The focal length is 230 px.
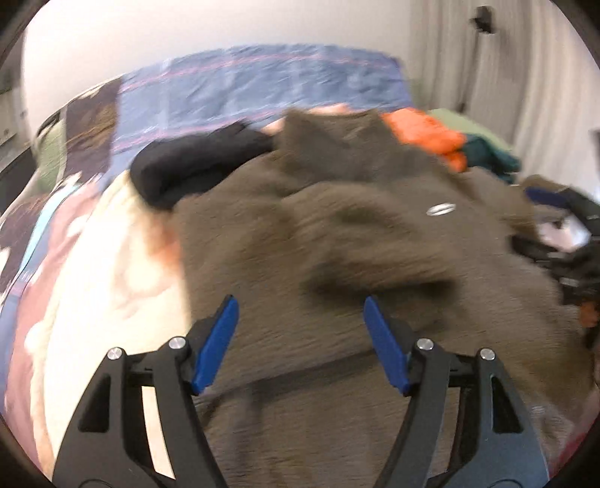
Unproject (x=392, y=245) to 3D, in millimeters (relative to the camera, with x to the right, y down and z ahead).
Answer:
(81, 4, 189)

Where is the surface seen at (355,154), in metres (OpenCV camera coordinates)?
(0.084, -0.127, 0.318)

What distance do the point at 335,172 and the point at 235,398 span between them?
29.1cm

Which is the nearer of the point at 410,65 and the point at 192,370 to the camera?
the point at 192,370

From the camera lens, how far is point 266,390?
13.6cm

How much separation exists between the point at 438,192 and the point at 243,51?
3.465 ft

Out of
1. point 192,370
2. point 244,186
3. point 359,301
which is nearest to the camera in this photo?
point 192,370

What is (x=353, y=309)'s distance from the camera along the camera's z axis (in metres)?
0.160

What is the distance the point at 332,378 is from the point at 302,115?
305 millimetres

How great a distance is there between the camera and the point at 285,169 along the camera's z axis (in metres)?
0.300

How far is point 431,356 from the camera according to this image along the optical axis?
6.5 cm

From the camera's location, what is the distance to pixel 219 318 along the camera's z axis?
91 millimetres

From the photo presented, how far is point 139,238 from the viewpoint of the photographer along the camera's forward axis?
0.278 m

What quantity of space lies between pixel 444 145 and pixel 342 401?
516 mm

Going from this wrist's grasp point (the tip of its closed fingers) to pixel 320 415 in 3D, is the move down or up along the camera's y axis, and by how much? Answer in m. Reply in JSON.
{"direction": "down", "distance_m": 0.084}

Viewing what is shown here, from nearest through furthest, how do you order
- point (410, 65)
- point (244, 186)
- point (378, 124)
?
1. point (244, 186)
2. point (378, 124)
3. point (410, 65)

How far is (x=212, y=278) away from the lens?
197mm

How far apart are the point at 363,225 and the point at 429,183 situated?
25.3 cm

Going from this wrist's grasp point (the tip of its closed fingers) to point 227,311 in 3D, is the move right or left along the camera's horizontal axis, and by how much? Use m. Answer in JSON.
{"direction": "left", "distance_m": 0.032}

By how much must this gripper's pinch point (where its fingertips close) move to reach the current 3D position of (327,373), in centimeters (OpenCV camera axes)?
(2.2, 6.3, 1.8)

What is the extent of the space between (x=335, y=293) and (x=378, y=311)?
0.069 metres

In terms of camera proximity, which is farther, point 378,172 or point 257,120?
point 257,120

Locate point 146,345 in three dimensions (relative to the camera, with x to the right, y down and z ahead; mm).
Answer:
(-145, 100, 169)

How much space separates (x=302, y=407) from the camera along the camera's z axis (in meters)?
0.128

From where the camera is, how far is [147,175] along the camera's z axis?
236 millimetres

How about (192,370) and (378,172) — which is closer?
(192,370)

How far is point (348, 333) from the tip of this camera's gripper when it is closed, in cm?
4.8
